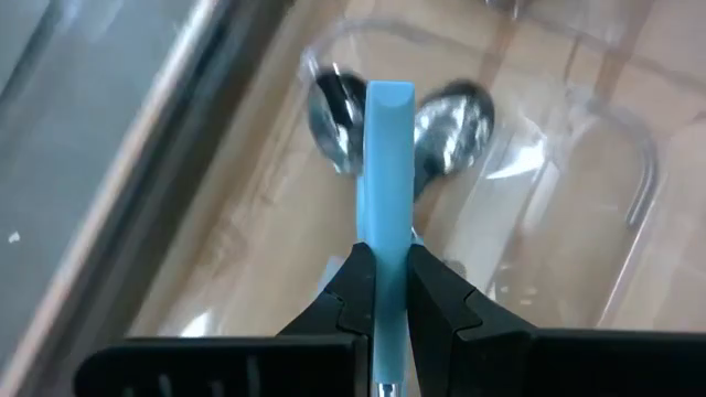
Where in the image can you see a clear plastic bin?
(597, 165)

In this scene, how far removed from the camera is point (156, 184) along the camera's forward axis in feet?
0.436

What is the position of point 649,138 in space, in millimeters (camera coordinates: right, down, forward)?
(107, -23, 129)

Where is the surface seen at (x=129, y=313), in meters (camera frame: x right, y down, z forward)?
(-0.088, 0.044, 0.138)

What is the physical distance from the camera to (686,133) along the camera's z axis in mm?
127

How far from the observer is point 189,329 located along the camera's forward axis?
139 mm

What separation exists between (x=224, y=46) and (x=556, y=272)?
15.3 centimetres

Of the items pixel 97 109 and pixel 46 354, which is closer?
pixel 46 354

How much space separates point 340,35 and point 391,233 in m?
0.092

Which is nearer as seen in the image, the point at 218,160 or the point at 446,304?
the point at 446,304

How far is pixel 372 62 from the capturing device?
0.142 m

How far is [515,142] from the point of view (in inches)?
5.24

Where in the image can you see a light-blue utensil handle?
[385, 210]

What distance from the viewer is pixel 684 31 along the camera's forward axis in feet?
0.432

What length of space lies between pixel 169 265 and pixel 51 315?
41 mm

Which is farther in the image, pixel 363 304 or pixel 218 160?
pixel 218 160

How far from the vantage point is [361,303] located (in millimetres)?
70

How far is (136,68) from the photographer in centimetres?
15.7

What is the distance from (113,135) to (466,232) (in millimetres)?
153
